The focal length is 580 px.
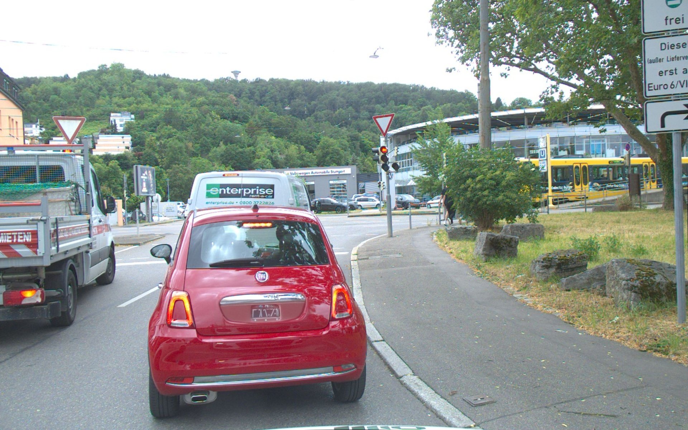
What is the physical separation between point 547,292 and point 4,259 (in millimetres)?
6799

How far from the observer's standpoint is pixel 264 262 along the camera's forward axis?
5.92 meters

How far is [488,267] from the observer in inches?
414

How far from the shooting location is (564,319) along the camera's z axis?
6.81 m

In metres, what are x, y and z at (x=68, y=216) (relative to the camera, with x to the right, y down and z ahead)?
(-3.87, 0.07, 7.97)

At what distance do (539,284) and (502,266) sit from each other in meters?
1.79

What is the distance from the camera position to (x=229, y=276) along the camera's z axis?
409cm

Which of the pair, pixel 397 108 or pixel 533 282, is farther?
pixel 397 108

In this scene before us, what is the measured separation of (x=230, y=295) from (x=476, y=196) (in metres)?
14.5

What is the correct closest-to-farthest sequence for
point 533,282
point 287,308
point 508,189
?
point 287,308 → point 533,282 → point 508,189

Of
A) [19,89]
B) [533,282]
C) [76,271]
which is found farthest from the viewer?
[19,89]

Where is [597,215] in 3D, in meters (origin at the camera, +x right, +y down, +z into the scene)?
(9.87, 0.16, 23.07)

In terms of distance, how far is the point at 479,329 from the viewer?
21.2 ft

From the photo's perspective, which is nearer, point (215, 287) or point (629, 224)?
point (215, 287)

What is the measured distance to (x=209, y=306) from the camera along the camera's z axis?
394 cm

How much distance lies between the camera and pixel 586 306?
721cm

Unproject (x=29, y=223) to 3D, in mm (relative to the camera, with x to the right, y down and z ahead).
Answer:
(-4382, 157, 7921)

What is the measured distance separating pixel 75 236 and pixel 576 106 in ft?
65.9

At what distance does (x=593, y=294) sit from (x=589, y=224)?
39.4 ft

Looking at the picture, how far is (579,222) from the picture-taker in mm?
20121

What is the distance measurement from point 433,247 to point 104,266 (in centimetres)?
795

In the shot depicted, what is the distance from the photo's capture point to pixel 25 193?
784 cm

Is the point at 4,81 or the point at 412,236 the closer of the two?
the point at 412,236
